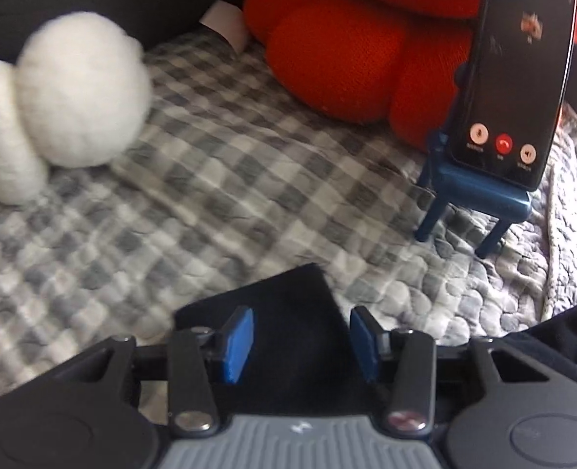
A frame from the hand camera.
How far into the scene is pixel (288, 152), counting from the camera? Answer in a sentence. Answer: That's 24.3 cm.
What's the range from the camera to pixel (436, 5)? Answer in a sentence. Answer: I'd estimate 21.2 cm.
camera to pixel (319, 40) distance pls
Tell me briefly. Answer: Around 26.0 cm.
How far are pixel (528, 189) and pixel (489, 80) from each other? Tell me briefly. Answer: Looks like 7.8 cm.
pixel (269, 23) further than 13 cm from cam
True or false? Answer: True
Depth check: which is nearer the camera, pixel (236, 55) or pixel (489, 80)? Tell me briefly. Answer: Pixel (489, 80).
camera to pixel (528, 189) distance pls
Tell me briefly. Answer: Looks like 20.5 cm.
